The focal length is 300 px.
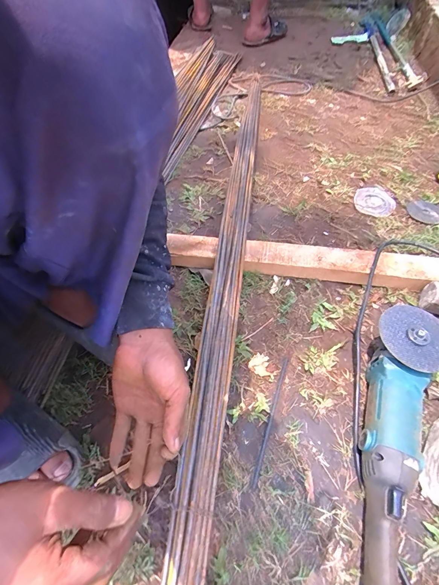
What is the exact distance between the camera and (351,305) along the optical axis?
1.737 feet

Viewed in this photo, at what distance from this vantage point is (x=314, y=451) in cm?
40.4

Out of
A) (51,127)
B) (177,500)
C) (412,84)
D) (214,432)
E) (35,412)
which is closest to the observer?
(51,127)

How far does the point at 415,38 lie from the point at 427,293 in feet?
4.291

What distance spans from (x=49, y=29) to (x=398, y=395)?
468mm

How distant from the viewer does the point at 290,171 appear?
29.66 inches

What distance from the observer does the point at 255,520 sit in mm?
358

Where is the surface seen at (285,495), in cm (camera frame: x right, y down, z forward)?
(8.2, 25.1, 36.9)

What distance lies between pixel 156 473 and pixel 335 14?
1.945 metres

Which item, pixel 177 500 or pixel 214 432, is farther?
pixel 214 432

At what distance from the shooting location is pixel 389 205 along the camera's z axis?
67.3cm

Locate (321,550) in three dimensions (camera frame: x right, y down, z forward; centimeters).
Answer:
(11.6, 29.3, 33.8)

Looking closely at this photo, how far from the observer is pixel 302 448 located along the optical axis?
0.403 meters

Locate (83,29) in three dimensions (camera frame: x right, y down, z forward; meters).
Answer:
(-0.052, -0.101, 0.115)

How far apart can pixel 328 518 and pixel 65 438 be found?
0.350m

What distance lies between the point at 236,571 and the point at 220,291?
1.144ft

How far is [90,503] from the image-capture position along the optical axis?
224mm

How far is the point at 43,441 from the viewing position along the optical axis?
15.00 inches

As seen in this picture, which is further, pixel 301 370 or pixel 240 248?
pixel 240 248

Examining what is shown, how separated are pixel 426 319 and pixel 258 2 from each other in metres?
1.481

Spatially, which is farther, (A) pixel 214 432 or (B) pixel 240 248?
(B) pixel 240 248

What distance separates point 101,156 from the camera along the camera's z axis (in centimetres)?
14.9

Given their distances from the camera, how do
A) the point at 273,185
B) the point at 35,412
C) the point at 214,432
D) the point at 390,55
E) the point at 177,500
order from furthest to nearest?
the point at 390,55 > the point at 273,185 > the point at 35,412 > the point at 214,432 > the point at 177,500
